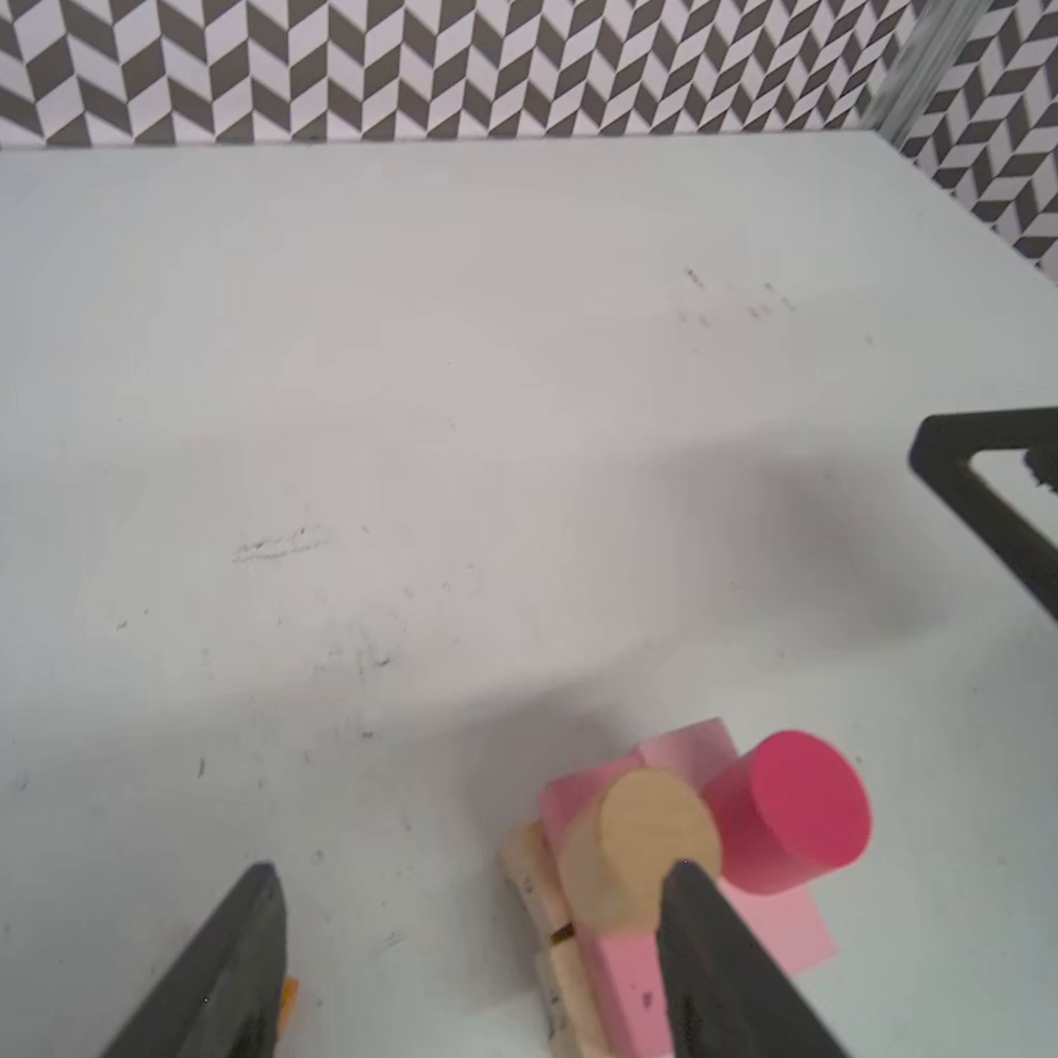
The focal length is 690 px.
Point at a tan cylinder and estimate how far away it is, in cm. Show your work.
Location: (642, 828)
Edge pixels: (570, 909), (700, 799)
Size in pixels = sqrt((700 - 570)^2 + (909 - 799)^2) = 170 px
Physical size: about 4.0 cm
Distance from the camera = focal length * physical size / size in pixels = 690 * 4.0 / 170 = 16.2 cm
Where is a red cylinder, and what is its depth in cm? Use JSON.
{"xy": [788, 798], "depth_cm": 16.5}
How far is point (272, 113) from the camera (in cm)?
47.3
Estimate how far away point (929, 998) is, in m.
0.229
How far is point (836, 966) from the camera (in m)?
0.229
